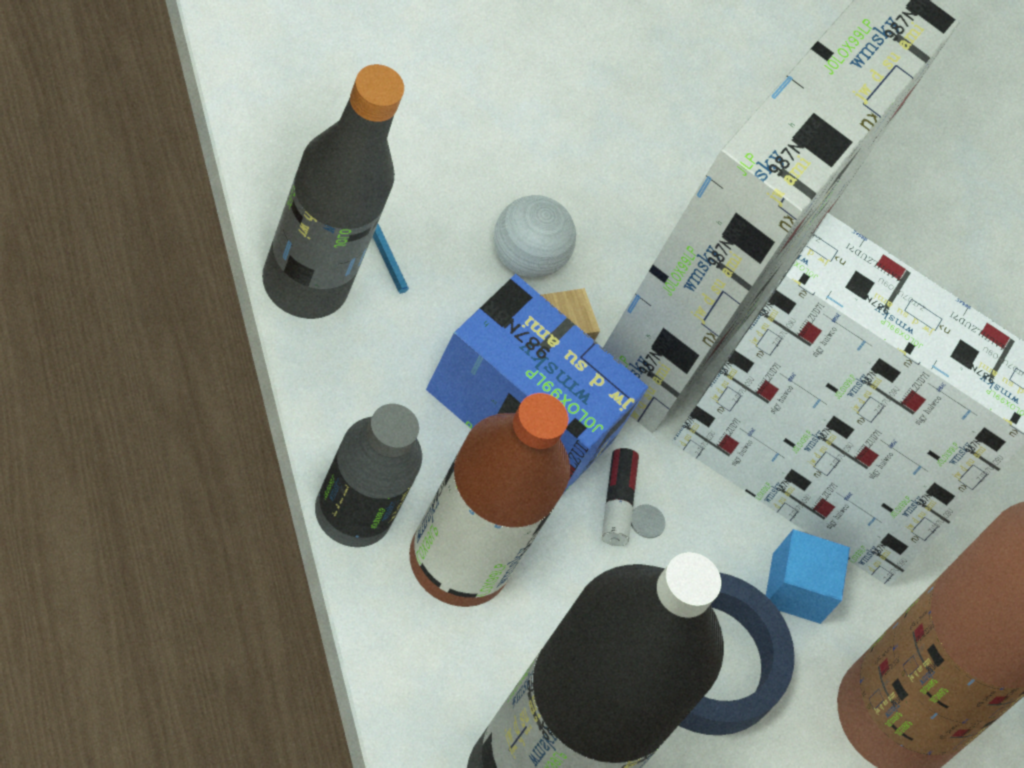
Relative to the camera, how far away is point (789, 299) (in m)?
1.570

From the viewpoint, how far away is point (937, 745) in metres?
1.621

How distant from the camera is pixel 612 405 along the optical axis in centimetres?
165.1

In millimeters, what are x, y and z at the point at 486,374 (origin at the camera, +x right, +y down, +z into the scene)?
(-16, -6, 1653)

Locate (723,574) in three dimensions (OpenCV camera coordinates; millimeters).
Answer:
(138, 125, 1677)

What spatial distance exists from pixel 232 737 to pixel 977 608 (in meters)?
1.064

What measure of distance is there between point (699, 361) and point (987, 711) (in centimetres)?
28.7

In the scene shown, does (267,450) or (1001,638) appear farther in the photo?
(267,450)

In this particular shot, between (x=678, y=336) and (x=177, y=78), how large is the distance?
1.212 metres

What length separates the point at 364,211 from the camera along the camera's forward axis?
1605mm

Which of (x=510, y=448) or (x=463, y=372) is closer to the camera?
(x=510, y=448)

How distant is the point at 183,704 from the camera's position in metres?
2.399

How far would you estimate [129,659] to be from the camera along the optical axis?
2.406 metres

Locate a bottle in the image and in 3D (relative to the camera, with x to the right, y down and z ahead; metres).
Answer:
(613, 672), at (0.054, 0.154, 1.372)

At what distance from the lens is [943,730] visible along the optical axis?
5.249 ft

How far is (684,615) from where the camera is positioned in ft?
4.397

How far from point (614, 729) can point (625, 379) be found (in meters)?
0.322
